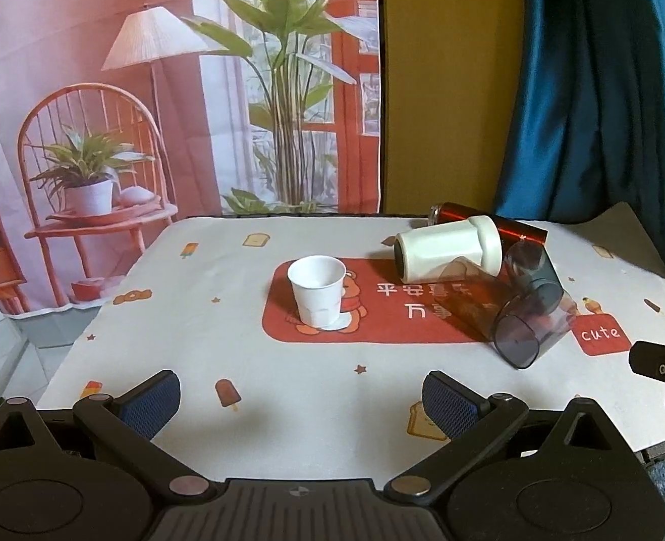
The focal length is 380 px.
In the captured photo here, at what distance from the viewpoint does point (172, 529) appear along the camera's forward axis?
4.4 centimetres

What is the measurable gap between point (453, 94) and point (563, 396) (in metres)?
0.577

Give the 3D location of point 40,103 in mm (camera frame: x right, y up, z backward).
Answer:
(-653, 394, -603)

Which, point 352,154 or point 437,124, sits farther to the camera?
point 352,154

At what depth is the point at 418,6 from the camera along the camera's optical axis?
0.601 metres

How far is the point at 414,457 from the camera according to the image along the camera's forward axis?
29.5 cm

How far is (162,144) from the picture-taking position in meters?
0.742

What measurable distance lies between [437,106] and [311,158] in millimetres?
302

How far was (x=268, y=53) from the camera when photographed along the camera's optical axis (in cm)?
67.7

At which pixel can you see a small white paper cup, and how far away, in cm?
(318, 295), 40.4 cm

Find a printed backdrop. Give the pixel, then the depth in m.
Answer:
(105, 95), 0.644 m

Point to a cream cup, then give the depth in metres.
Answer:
(449, 247), 0.463 metres

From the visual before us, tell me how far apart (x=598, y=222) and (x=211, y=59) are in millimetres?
870

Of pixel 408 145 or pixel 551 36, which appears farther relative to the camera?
pixel 408 145

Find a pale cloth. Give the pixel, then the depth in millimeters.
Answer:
(308, 389), 360 millimeters

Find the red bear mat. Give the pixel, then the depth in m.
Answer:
[378, 328], 0.434 m

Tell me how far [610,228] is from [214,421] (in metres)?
0.789

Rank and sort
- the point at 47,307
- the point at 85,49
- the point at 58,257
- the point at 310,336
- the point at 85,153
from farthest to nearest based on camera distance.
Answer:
the point at 47,307 → the point at 58,257 → the point at 85,153 → the point at 85,49 → the point at 310,336

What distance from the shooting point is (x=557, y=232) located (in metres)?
0.638

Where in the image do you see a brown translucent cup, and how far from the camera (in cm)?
[474,298], 40.8 cm

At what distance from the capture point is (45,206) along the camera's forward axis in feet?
2.433

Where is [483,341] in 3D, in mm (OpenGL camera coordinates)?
(177, -81, -411)

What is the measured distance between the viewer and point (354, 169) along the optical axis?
85.1 centimetres
